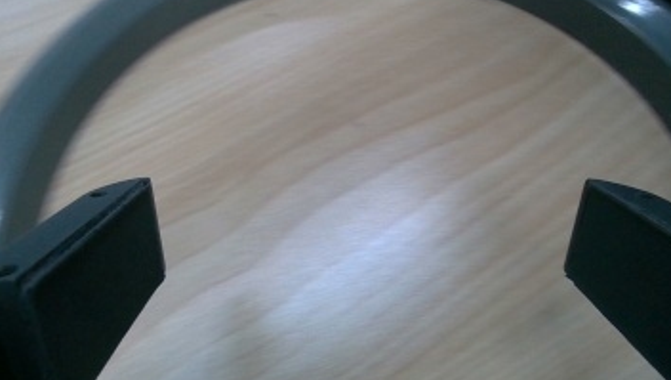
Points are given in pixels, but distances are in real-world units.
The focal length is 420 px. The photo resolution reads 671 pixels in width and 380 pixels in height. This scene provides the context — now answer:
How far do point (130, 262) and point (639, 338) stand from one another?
0.317ft

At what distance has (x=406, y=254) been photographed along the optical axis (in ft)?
0.44

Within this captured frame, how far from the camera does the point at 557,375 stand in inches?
4.59

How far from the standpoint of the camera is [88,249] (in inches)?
2.64

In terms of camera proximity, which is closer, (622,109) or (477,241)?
(477,241)

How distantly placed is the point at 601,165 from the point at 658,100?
0.116 feet

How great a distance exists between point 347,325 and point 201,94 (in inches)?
4.21

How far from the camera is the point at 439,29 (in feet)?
0.59

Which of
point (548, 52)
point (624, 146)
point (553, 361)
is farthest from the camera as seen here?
point (548, 52)

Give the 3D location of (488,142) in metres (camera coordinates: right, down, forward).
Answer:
(0.057, -0.018, 0.152)

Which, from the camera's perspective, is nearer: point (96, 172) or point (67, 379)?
point (67, 379)

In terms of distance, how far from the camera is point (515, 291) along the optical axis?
0.420 ft

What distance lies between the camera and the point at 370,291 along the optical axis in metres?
0.13

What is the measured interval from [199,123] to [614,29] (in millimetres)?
164

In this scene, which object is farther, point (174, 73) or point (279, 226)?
point (174, 73)

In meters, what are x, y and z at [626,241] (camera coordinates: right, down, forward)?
(0.055, 0.010, 0.076)

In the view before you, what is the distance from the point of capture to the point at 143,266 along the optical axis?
3.28 inches

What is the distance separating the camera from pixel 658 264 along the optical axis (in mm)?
70

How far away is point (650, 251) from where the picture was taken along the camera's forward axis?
0.233 feet

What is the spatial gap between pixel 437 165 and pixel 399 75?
4.3 cm

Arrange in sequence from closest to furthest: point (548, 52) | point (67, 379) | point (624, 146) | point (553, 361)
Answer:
point (67, 379) → point (553, 361) → point (624, 146) → point (548, 52)

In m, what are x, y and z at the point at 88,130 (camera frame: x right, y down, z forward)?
(-0.096, -0.023, 0.162)

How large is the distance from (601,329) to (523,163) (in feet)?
0.20
